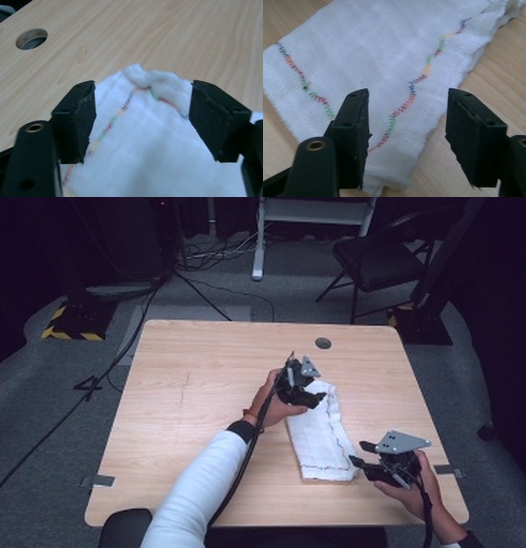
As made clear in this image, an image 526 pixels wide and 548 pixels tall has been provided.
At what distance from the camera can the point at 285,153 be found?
0.14 metres

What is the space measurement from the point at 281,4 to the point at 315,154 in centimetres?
19.8

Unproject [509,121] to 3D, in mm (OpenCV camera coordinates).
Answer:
(91, 18, 178)

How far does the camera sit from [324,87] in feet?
0.56

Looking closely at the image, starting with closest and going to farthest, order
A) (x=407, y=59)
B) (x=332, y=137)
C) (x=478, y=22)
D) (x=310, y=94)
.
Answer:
(x=332, y=137) < (x=310, y=94) < (x=407, y=59) < (x=478, y=22)

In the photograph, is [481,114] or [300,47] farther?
[300,47]

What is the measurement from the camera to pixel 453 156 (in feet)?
0.52

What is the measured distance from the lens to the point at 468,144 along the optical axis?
7.9 cm

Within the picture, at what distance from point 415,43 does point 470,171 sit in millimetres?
145

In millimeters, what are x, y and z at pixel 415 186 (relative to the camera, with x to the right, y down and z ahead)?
(14, 57, 145)

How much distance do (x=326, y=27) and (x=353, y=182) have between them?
16.2 cm

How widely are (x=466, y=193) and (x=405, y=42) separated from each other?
0.13 m

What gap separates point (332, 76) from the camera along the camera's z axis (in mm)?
175

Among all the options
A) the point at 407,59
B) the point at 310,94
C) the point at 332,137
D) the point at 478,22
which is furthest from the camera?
the point at 478,22

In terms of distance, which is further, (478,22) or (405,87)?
(478,22)

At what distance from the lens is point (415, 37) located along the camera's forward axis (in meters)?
0.20

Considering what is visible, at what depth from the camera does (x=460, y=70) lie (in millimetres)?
192

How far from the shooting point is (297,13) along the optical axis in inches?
7.99

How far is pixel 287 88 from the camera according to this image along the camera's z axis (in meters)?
0.17

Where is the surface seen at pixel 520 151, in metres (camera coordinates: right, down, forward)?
(0.036, 0.015, 0.064)

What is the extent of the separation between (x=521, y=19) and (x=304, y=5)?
0.23 metres

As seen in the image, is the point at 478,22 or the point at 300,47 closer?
the point at 300,47

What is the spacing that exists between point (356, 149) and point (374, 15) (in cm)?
16.9
